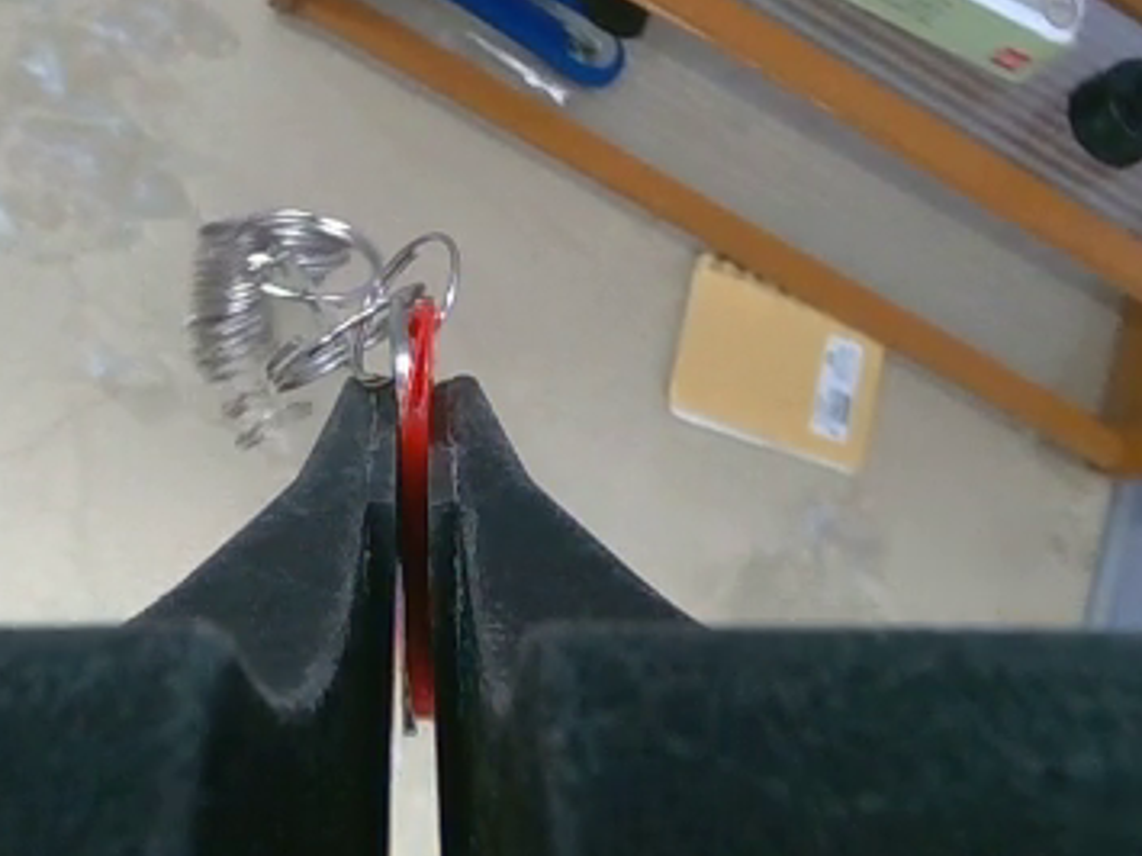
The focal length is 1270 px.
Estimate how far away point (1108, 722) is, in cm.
3.3
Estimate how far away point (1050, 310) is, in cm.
67.4
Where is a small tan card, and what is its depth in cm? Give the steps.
Pixel: (770, 374)
Edge pixels: (684, 334), (877, 398)
Size in the image = √((877 − 684)² + (398 − 334)²) = 203 px
True size ≈ 10.4 cm
Depth = focal length × true size / size in the image = 1270 × 10.4 / 203 = 65.1 cm
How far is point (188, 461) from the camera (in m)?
0.536
